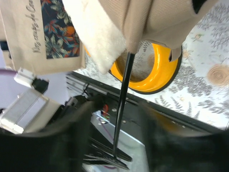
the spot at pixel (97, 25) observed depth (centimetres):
27.5
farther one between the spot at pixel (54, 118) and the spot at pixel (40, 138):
spot at pixel (54, 118)
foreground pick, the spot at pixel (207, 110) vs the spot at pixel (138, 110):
spot at pixel (207, 110)
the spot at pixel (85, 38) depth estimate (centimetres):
30.7
